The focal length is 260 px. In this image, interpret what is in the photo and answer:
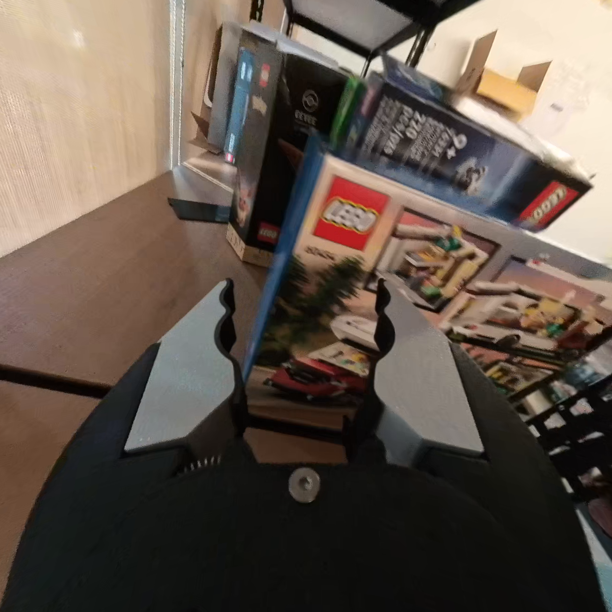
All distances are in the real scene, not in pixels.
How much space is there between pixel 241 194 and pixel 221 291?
0.328m

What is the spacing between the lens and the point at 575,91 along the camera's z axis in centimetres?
232.8

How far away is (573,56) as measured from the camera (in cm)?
251.1

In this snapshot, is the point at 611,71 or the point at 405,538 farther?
the point at 611,71

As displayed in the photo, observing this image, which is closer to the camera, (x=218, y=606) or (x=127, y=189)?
(x=218, y=606)

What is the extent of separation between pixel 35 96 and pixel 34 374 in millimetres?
298

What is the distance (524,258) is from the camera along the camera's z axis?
0.496 feet

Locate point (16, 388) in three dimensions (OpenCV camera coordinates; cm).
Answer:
(-22.0, 6.3, 19.6)

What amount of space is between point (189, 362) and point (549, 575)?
89 millimetres

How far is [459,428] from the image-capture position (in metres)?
0.062

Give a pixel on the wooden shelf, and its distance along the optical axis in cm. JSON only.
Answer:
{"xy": [99, 281], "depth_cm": 29.7}

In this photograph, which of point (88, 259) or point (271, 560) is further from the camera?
point (88, 259)

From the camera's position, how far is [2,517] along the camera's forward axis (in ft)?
0.485

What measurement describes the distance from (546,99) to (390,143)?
11.562 ft

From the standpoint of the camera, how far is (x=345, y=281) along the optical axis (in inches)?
6.12

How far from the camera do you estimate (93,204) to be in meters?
0.396

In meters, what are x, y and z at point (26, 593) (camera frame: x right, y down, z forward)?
(-0.044, 0.045, 0.040)

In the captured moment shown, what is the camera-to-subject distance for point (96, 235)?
35.3 cm

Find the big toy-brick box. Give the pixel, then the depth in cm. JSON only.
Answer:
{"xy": [331, 298], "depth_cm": 16.3}
